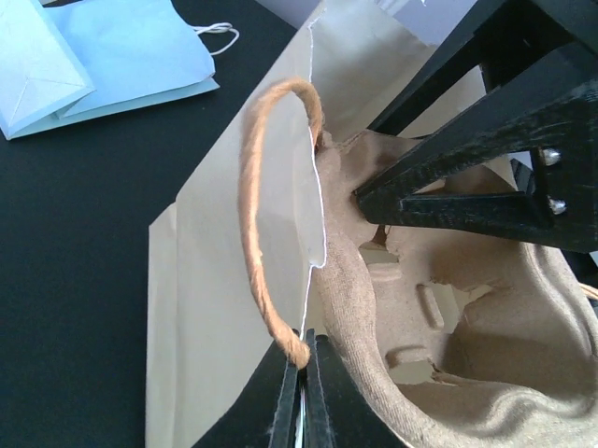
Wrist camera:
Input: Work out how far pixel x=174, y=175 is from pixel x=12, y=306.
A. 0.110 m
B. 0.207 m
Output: B
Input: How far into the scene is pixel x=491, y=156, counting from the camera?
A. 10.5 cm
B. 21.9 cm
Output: A
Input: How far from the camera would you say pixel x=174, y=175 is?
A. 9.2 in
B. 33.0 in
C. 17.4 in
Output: C
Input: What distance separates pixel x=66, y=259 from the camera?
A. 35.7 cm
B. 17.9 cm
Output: A
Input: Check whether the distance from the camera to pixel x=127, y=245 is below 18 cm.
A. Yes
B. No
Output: B
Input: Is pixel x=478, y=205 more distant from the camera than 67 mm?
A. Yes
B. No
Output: A
